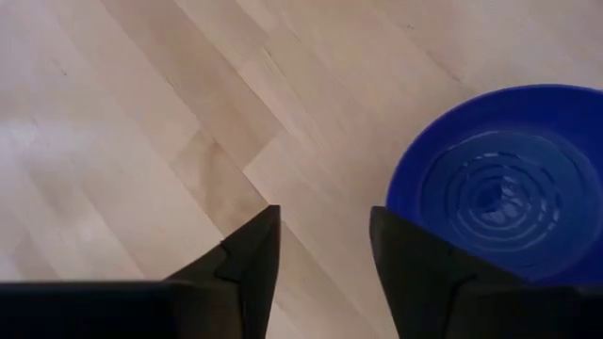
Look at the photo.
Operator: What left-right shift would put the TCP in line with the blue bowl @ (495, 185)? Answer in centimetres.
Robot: 10.2 right
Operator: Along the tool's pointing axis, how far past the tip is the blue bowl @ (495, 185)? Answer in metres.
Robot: 0.065
